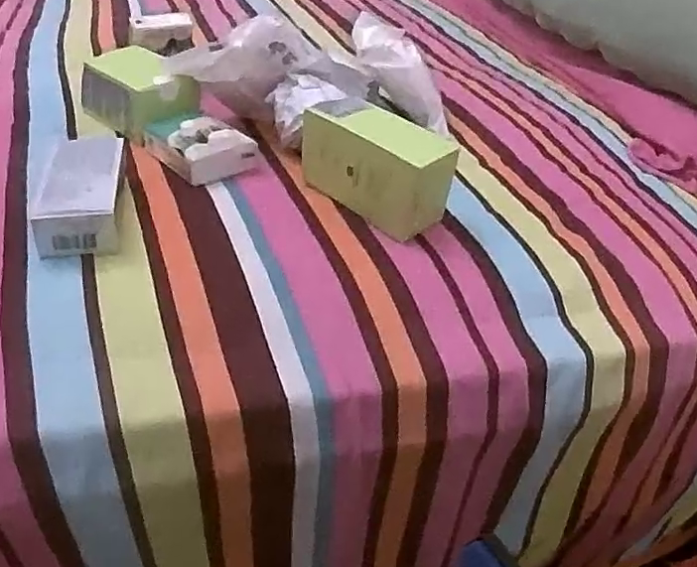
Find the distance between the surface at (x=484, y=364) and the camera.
Depth: 12.9 in.
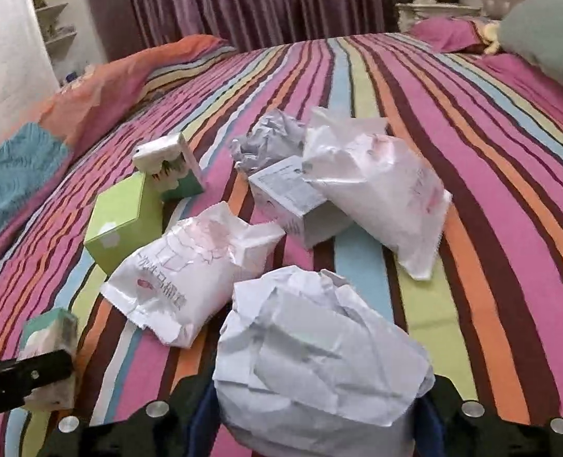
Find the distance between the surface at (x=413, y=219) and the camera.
Depth: 7.0 in.
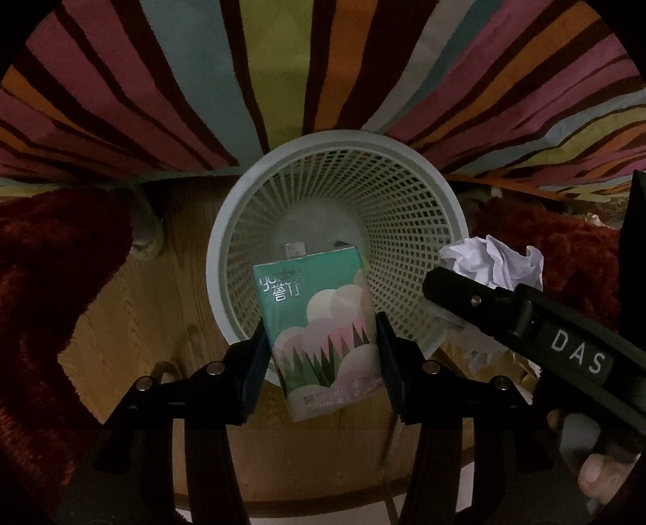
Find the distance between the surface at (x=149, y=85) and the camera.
Depth: 3.2 in.
